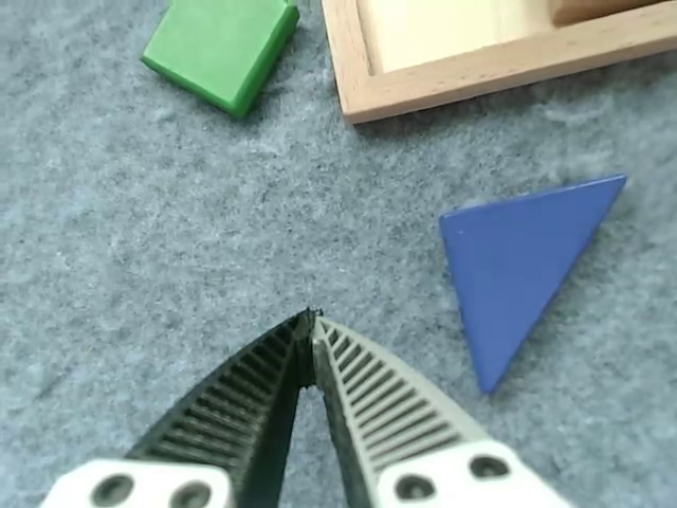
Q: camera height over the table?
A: 13.3 cm
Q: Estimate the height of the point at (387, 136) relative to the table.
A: 0.0 cm
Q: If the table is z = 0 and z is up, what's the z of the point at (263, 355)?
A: 2.9 cm
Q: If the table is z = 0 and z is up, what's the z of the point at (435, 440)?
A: 5.1 cm
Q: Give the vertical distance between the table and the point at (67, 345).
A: 0.0 cm
